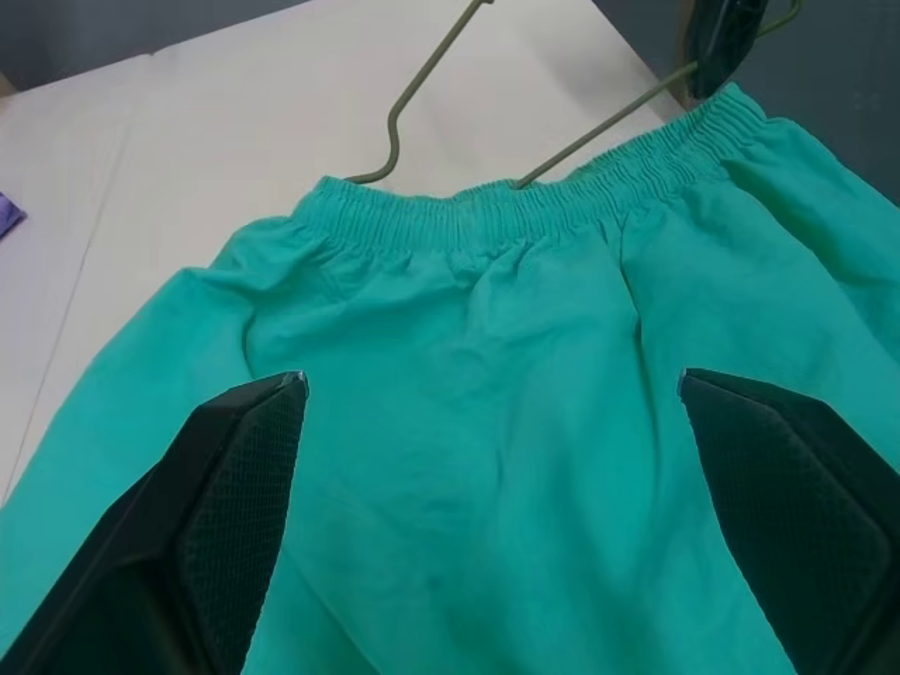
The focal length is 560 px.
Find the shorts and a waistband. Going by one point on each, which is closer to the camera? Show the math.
Shorts: pixel (501, 513), depth: about 18.2 cm
Waistband: pixel (492, 217), depth: about 25.5 cm
Compare the depths: 18.2 < 25.5
Closer: shorts
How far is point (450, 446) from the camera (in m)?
0.20
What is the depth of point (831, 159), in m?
0.23
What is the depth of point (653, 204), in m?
0.24
